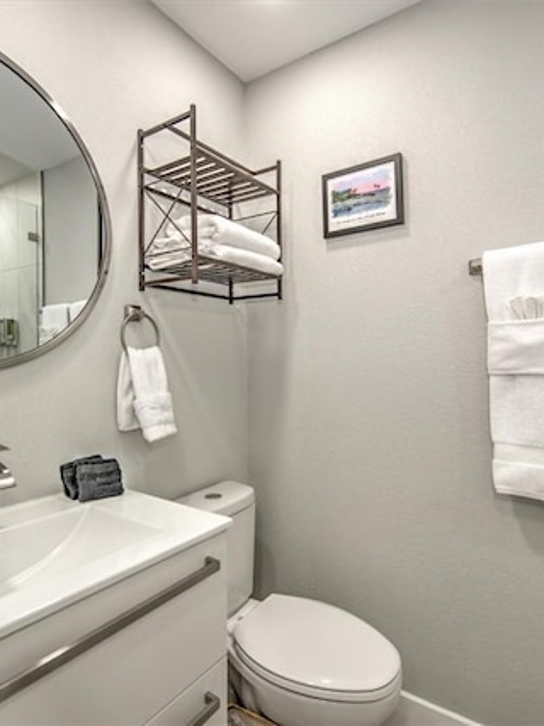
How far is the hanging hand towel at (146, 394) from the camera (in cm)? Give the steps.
Opposite edges: (134, 347), (150, 443)
Physical size ≈ 29.5 cm
Size in the image = √((150 − 134)² + (443 − 347)²) = 97 px
Focal length ≈ 420 px
Distance from the camera = focal length × physical size / size in the image = 420 × 29.5 / 97 = 127.7 cm
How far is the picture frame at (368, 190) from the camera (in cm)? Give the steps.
Opposite edges: (400, 153), (324, 238)
Physical size ≈ 40.2 cm
Size in the image = √((400 − 324)² + (238 − 153)²) = 114 px
Distance from the camera = focal length × physical size / size in the image = 420 × 40.2 / 114 = 148.1 cm
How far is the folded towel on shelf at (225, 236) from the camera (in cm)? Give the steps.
Opposite edges: (169, 225), (280, 248)
Physical size ≈ 35.6 cm
Size in the image = √((280 − 169)² + (248 − 225)²) = 113 px
Distance from the camera = focal length × physical size / size in the image = 420 × 35.6 / 113 = 132.3 cm
